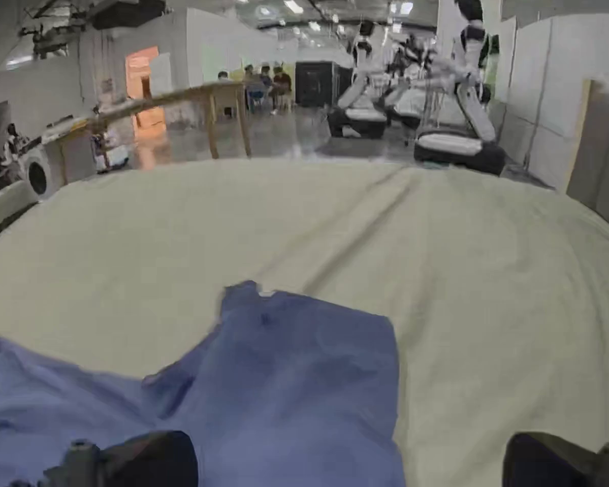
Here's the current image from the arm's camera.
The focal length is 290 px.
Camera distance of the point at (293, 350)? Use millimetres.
220
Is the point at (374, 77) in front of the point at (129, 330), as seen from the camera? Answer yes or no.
no
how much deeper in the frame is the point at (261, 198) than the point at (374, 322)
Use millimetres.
307
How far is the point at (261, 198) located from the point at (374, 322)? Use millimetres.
373
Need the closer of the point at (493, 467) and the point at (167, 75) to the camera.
point at (493, 467)
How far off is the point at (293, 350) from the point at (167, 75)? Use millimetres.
2161
